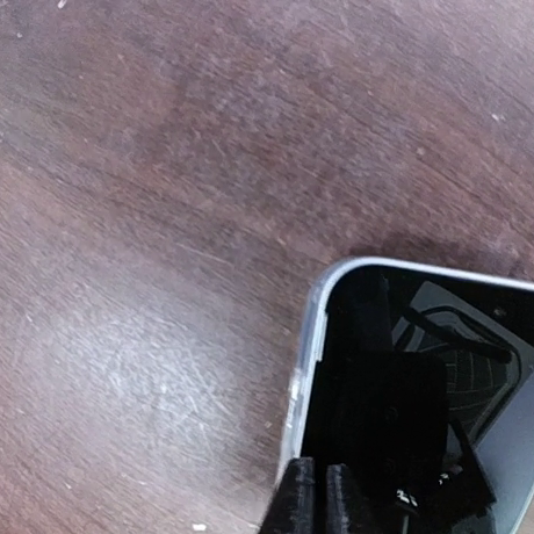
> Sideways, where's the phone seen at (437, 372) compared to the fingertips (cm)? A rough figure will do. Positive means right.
+3
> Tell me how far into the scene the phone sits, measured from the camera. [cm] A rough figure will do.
9
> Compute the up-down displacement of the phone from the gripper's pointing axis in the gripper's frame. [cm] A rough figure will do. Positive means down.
-3
